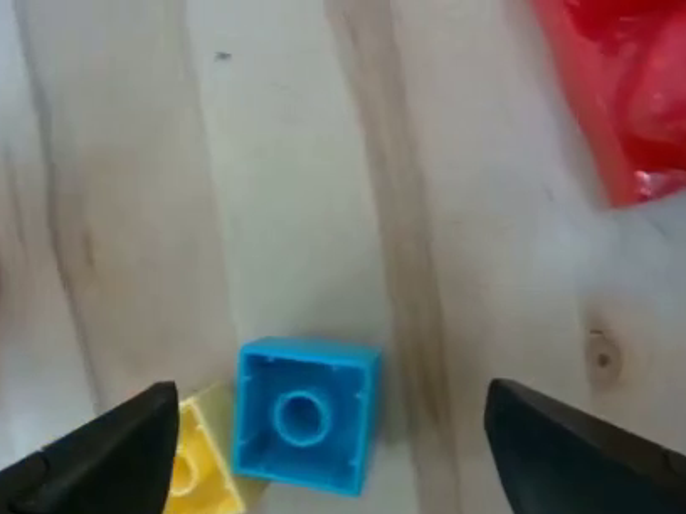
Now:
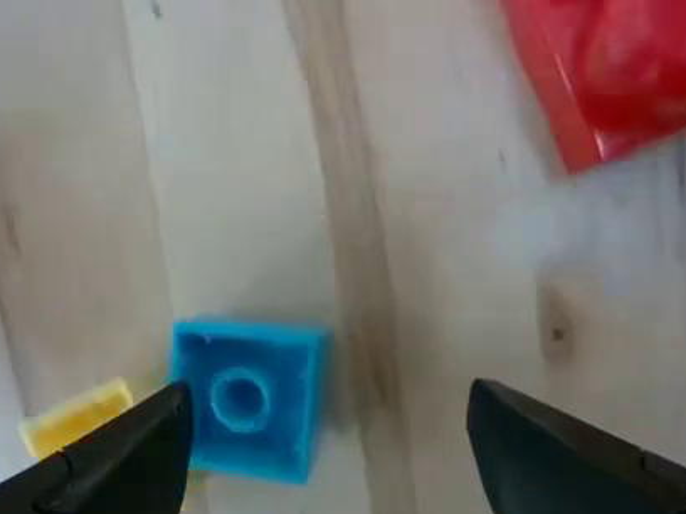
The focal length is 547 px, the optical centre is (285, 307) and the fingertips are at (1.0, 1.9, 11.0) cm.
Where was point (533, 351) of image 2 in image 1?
[578, 375]
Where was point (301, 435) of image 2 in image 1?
[357, 450]
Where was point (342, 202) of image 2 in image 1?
[393, 230]
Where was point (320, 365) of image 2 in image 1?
[375, 385]
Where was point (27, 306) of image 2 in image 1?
[103, 324]
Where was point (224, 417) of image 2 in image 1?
[286, 433]
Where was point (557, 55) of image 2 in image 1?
[601, 102]
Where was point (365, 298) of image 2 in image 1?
[415, 319]
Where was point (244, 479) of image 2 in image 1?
[302, 490]
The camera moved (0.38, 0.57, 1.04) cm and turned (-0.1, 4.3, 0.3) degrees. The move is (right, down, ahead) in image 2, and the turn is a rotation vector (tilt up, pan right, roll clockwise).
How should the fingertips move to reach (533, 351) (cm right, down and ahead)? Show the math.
In image 1: (578, 375)
Lens distortion: small
Corrected for the turn = (578, 375) rotated by (0.1, -4.3, -0.3) degrees = (527, 370)
Parallax in y = 370 - 351 = 19 px
Pixels from centre = 370 - 307 = 63 px
Depth = (focal length · move down - pixels from centre · move ahead) / parallax = (547 · 0.57 - 63 · 1.04) / 19 = (311.79 - 65.52) / 19 = 246.27 / 19 = 13.0 cm
Right of the camera = (x - centre x) · depth / focal length = (533 - 285) · 13.0 / 547 = 5.9 cm
Down from the camera = (y - centre y) · depth / focal length = (351 - 307) · 13.0 / 547 = 1.0 cm
From the fingertips = (right, down, depth) - fingertips = (5.9, 1.0, 13.0) - (1.0, 1.9, 11.0) = (4.9, -0.9, 2.0) cm
Between the fingers? no
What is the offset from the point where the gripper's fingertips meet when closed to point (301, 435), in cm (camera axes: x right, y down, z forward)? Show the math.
In image 1: (357, 450)
Lens distortion: small
Corrected for the turn = (357, 450) rotated by (0.1, -4.3, -0.3) degrees = (316, 448)
Parallax in x = 316 - 301 = 15 px
Pixels from centre = 316 - 285 = 31 px
Depth = (focal length · move right - pixels from centre · move ahead) / parallax = (547 · 0.38 - 31 · 1.04) / 15 = (207.86 - 32.24) / 15 = 175.62 / 15 = 11.7 cm
Right of the camera = (x - centre x) · depth / focal length = (301 - 285) · 11.7 / 547 = 0.3 cm
Down from the camera = (y - centre y) · depth / focal length = (435 - 307) · 11.7 / 547 = 2.7 cm
From the fingertips = (right, down, depth) - fingertips = (0.3, 2.7, 11.7) - (1.0, 1.9, 11.0) = (-0.7, 0.8, 0.7) cm
Between the fingers? maybe
